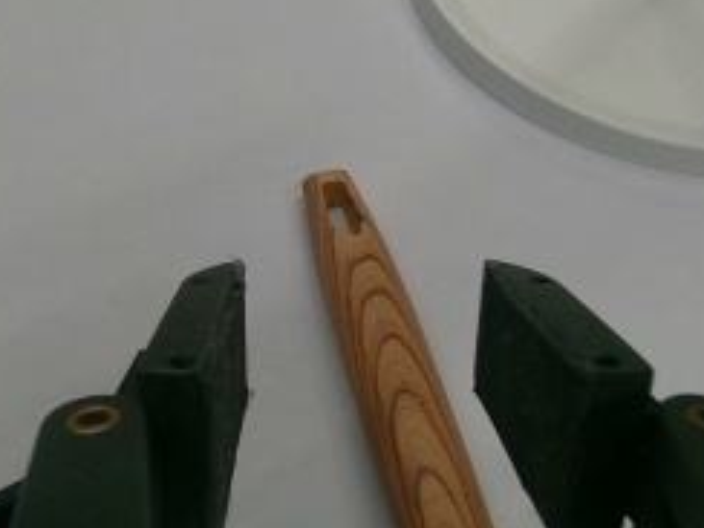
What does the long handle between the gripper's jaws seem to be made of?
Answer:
Wood, or something wood-patterned
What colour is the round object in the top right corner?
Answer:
It is white or off-white.
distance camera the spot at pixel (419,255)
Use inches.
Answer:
roughly 7.8 inches
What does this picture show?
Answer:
A brown wood-grained handle with a hole in its end lies on a pale surface between two dark gripper jaws, with part of a round white object at the top right.
